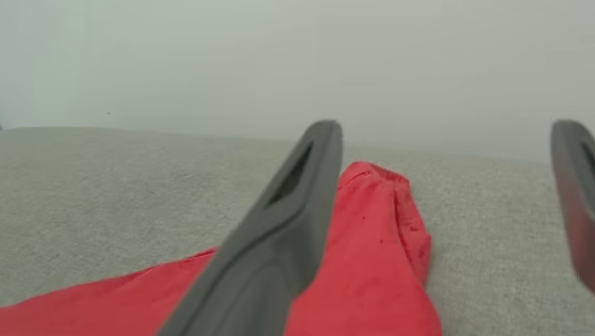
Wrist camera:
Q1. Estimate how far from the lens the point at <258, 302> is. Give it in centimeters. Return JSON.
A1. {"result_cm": 7.8}

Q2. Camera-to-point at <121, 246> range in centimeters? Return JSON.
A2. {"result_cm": 40.8}

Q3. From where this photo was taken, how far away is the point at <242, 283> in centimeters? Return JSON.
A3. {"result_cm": 7.9}

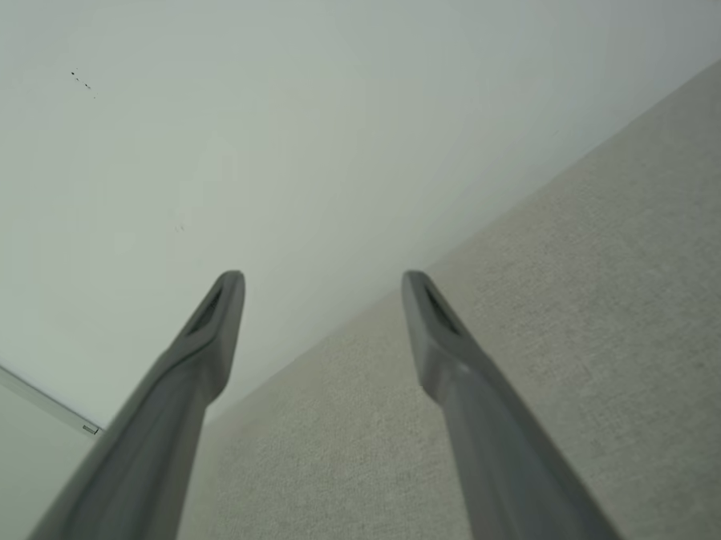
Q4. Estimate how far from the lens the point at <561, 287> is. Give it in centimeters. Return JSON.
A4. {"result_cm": 29.8}

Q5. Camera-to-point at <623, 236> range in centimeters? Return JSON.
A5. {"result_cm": 29.1}

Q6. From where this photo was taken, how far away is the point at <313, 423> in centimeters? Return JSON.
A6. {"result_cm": 39.6}

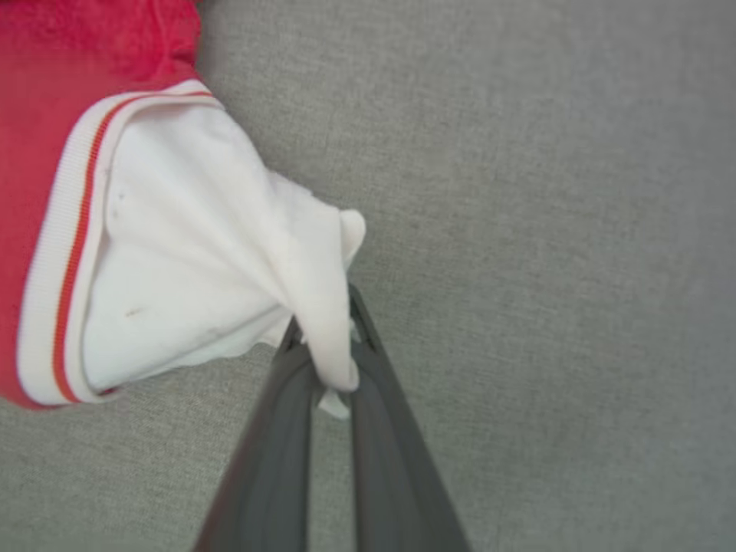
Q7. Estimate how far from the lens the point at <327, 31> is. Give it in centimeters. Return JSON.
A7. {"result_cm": 16.8}

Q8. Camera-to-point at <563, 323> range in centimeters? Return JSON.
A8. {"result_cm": 17.1}

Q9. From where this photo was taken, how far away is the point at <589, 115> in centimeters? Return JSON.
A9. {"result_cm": 18.3}

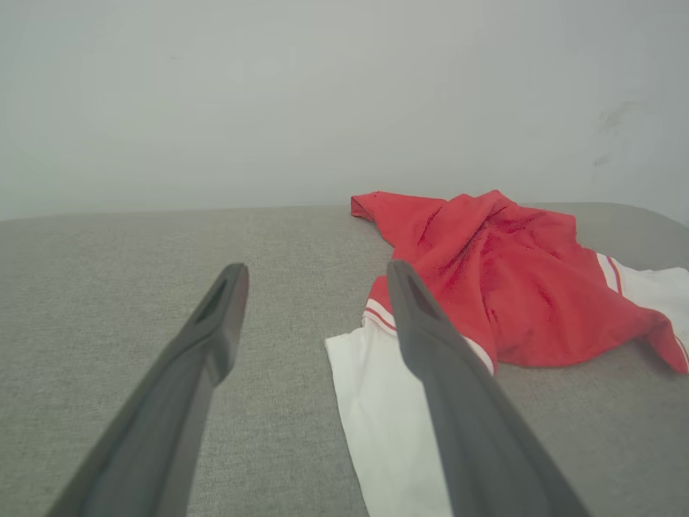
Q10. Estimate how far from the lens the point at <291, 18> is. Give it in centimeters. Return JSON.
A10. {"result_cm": 49.0}

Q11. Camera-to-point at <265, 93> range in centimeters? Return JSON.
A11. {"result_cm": 53.8}

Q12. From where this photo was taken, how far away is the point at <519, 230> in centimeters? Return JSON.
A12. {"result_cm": 41.1}

